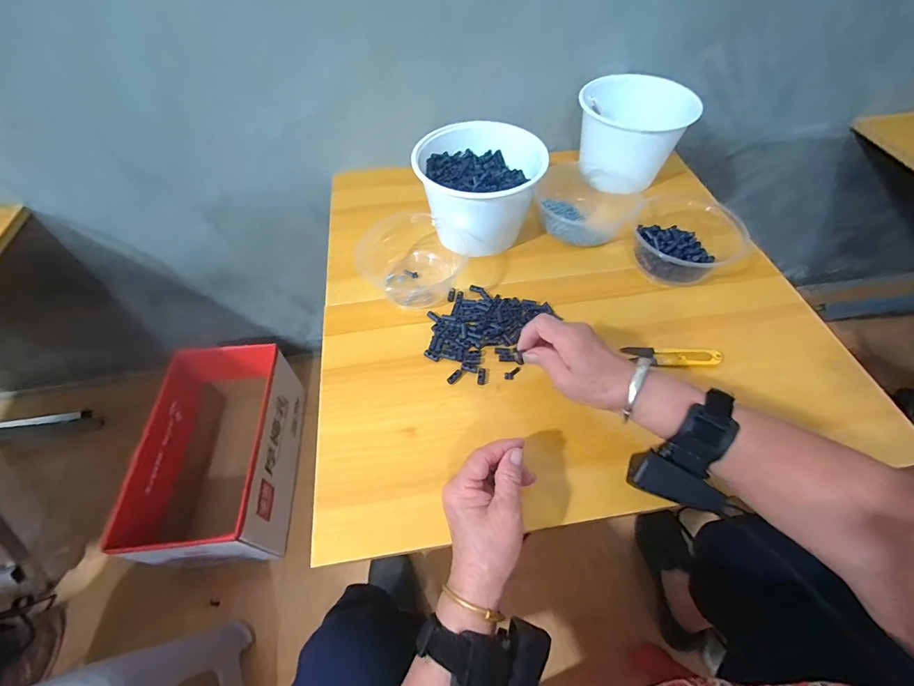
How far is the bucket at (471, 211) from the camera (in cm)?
53.6
